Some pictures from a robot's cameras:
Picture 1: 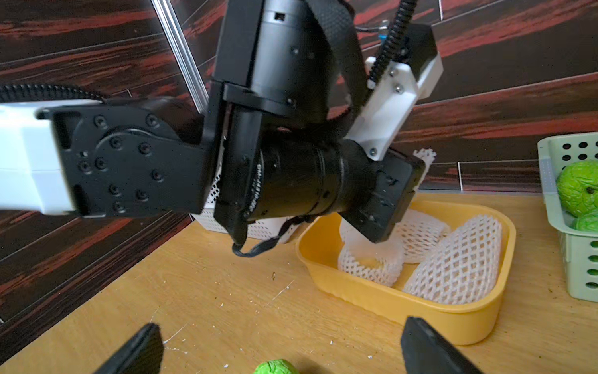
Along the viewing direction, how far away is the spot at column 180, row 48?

About 31.0 inches

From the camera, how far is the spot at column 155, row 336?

About 3.6 inches

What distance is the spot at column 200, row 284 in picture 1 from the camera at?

About 19.8 inches

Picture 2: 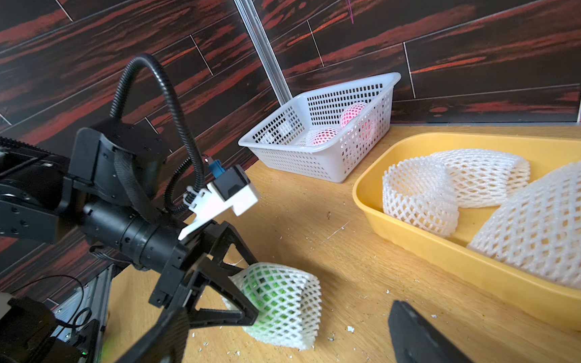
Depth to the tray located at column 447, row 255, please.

About 8.5 inches

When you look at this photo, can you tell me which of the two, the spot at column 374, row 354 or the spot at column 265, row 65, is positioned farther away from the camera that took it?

The spot at column 265, row 65

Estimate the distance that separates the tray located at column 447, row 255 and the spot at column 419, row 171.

About 3.2 inches

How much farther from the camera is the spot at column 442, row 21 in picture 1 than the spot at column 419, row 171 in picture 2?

6.5 inches

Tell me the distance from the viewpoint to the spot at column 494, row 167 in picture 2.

About 9.6 inches

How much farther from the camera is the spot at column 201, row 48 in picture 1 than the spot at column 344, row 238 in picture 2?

16.3 inches

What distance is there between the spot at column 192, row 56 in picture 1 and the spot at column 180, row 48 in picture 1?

About 1.6 inches

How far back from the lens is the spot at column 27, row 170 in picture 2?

About 7.7 inches

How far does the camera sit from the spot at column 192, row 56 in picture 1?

About 31.3 inches

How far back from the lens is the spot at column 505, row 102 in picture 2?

About 15.2 inches

